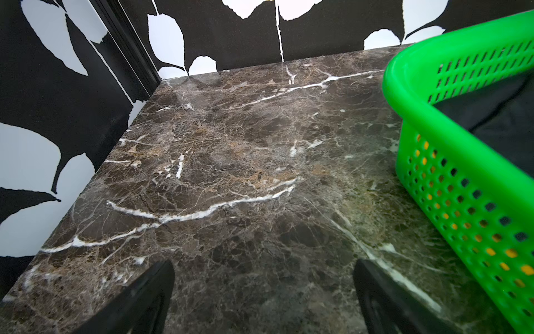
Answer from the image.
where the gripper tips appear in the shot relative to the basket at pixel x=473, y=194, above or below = below
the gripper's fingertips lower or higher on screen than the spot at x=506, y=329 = higher
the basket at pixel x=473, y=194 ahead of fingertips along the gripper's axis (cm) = 3.1
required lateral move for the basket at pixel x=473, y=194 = right
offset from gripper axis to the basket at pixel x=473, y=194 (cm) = right by 12.8; up by 2.0
